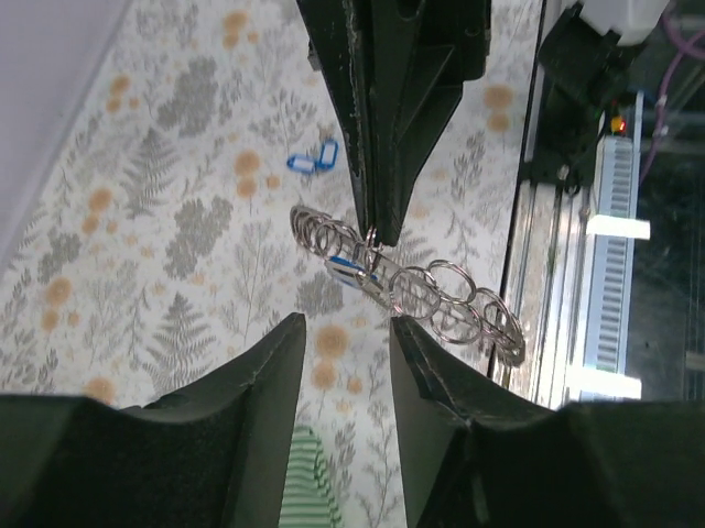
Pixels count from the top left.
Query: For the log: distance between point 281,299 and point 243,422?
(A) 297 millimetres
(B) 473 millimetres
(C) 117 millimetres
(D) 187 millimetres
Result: (B) 473 millimetres
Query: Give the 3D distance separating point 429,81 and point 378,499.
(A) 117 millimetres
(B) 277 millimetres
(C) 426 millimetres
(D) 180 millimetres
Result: (C) 426 millimetres
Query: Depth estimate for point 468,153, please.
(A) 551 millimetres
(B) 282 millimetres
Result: (A) 551 millimetres
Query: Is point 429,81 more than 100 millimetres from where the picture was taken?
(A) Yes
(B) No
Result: (A) Yes
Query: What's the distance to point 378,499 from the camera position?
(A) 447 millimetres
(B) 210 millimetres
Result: (A) 447 millimetres
